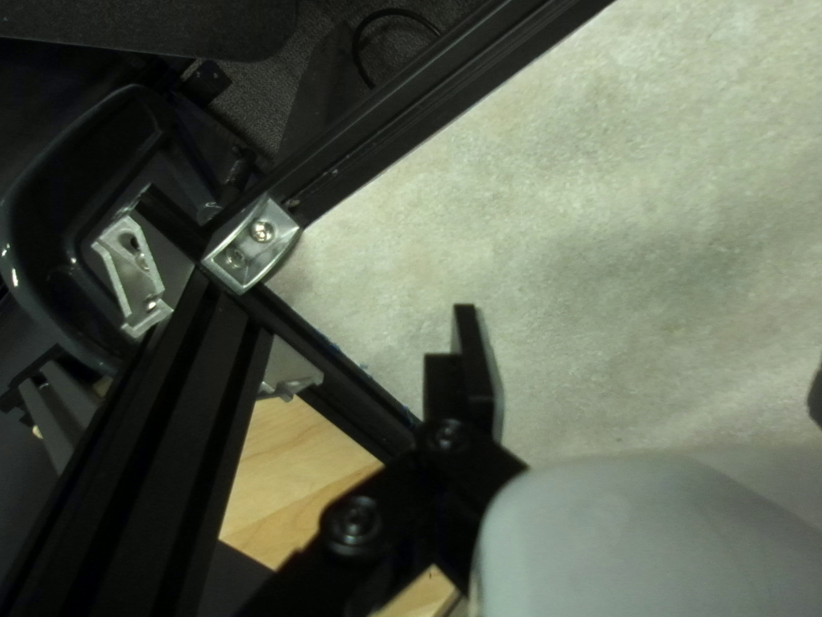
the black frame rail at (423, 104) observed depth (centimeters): 20
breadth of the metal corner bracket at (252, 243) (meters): 0.02
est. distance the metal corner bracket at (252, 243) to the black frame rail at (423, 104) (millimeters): 80
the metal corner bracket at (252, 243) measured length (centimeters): 4
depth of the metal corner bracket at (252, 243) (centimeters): 23
